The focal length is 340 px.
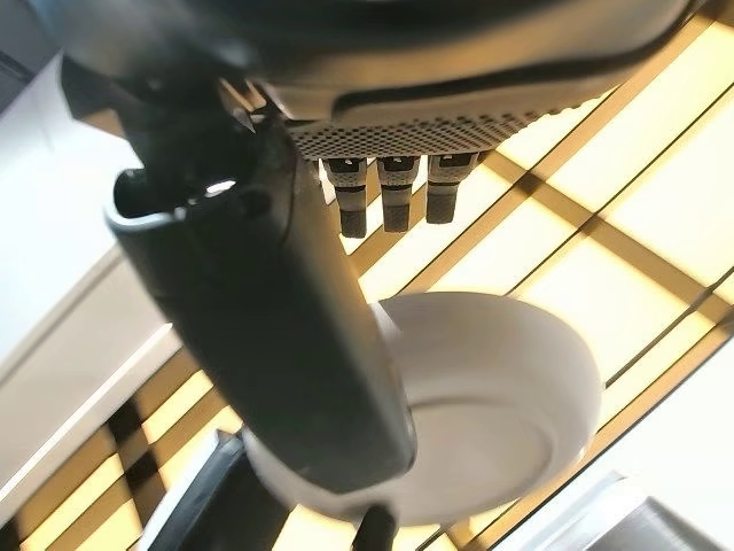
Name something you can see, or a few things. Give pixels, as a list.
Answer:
- plate (505, 390)

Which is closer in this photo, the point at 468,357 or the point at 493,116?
the point at 493,116

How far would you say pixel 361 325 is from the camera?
0.249ft

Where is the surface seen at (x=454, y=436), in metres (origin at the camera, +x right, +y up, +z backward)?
(0.046, -0.080, -0.184)

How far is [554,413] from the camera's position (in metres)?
0.177

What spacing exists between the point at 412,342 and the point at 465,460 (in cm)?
10.6

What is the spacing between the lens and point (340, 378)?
0.075 meters

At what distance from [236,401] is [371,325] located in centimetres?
3.3

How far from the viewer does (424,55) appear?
48mm

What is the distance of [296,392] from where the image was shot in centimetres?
7.4

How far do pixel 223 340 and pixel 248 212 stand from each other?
0.083 feet

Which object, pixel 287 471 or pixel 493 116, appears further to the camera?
pixel 287 471

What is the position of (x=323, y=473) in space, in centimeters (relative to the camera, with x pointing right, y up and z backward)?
(-1.2, -5.3, -9.8)

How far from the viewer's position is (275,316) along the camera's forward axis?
0.201 feet

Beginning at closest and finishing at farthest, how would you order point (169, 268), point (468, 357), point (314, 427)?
1. point (169, 268)
2. point (314, 427)
3. point (468, 357)

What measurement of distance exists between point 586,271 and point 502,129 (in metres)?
0.634

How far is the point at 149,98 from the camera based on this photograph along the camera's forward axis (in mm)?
49

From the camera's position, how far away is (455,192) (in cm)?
13.4
